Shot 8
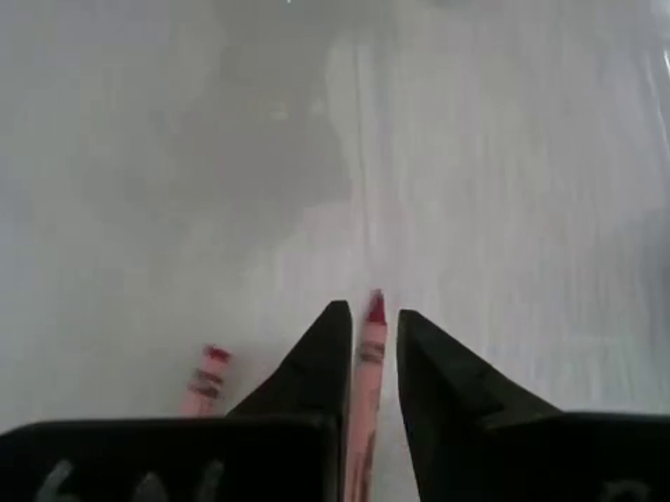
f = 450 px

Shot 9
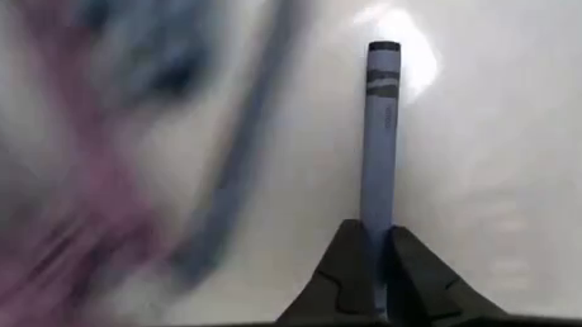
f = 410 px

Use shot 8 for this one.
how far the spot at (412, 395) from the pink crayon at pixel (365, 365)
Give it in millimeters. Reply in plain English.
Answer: The segment joining the spot at (412, 395) and the pink crayon at pixel (365, 365) has a length of 123 millimetres.
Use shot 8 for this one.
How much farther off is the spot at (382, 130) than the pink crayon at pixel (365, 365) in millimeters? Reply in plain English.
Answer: The distance from the camera to the spot at (382, 130) minus the distance to the pink crayon at pixel (365, 365) comes out to 42 millimetres.
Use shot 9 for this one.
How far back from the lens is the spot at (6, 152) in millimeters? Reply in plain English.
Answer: The camera sees the spot at (6, 152) at a depth of 136 millimetres.
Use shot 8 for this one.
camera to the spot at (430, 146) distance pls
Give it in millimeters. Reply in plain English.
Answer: Looking through the camera, the spot at (430, 146) is about 250 millimetres away.
